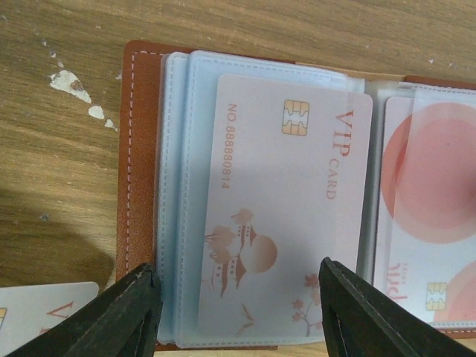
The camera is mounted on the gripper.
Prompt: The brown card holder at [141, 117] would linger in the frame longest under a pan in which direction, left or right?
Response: left

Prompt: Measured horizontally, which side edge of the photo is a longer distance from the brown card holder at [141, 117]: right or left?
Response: right

